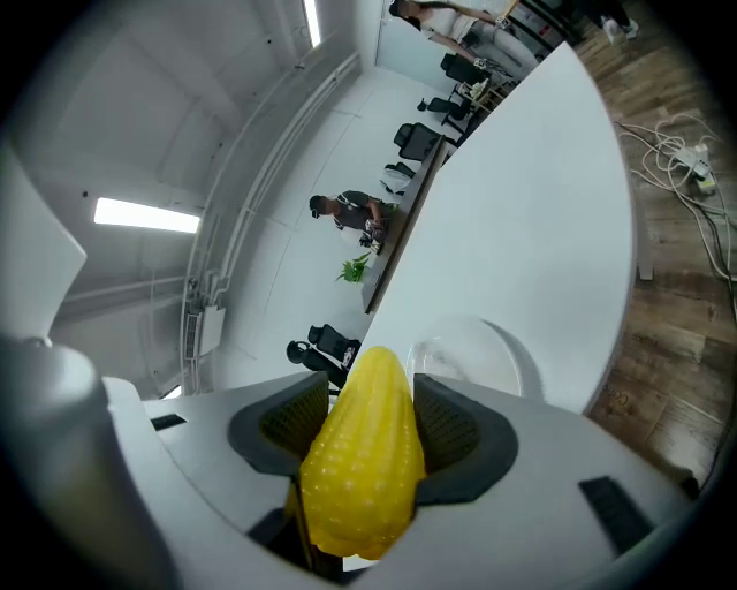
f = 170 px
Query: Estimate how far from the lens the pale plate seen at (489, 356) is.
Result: approx. 0.14 m
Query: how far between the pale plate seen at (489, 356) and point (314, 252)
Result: approx. 3.17 m
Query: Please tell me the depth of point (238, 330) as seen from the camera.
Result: approx. 3.19 m
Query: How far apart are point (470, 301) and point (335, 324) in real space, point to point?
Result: approx. 3.18 m
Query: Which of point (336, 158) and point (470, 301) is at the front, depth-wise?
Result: point (470, 301)
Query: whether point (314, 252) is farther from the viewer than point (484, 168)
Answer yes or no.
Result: yes
